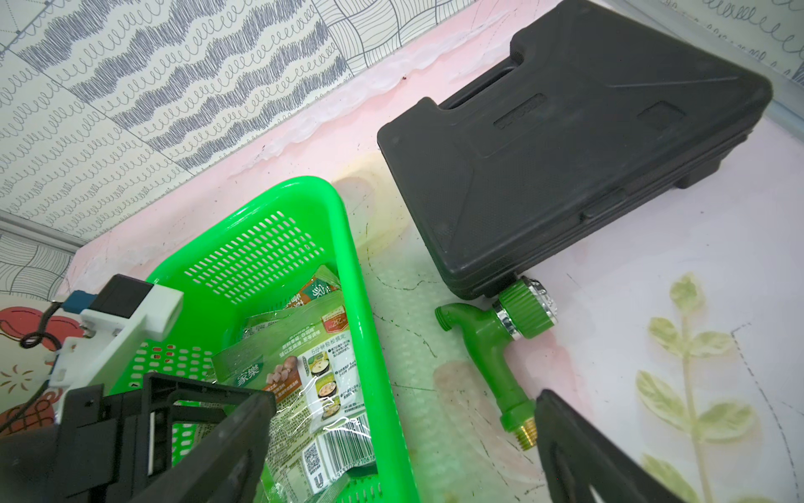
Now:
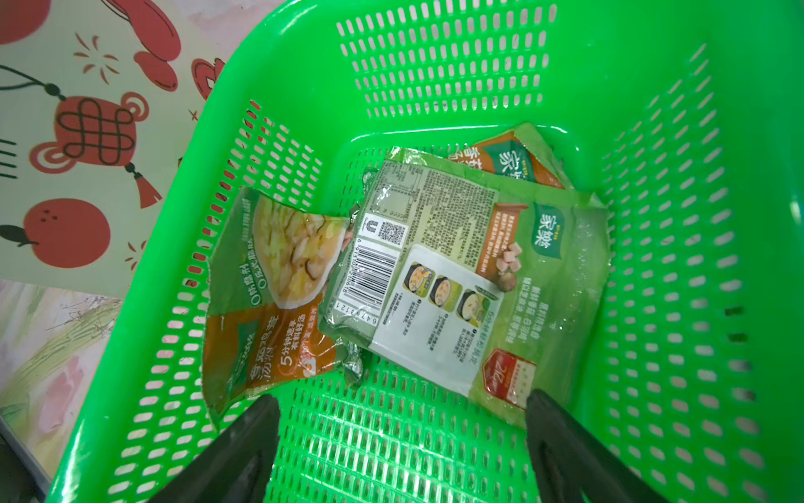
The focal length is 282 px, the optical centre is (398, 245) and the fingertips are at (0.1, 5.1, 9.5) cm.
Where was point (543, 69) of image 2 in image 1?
[310, 238]
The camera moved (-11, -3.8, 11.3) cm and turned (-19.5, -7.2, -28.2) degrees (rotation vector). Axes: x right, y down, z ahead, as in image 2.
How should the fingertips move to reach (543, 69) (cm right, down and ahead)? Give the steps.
Match in image 1: (310, 238)
Lens distortion: small
With the camera's turn undone = (310, 238) rotated by (19.5, 7.2, 28.2) degrees = (379, 107)
Disparity in x = 379 - 543 = -164 px
Pixels from centre = 379 - 398 = -19 px
Depth = (focal length × move right - pixels from centre × move ahead) / disparity = (282 × (-11) - (-19) × 11.3) / (-164) = (-3102 - (-214.7)) / (-164) = -2887.3 / (-164) = 17.6 cm
Right of the camera ≈ 9.1 cm
Down from the camera ≈ -10.3 cm
From the fingertips = (right, down, depth) - fingertips = (9.1, -10.3, 17.6) - (0.1, 5.1, 9.5) = (9.0, -15.4, 8.1) cm
Between the fingers? no
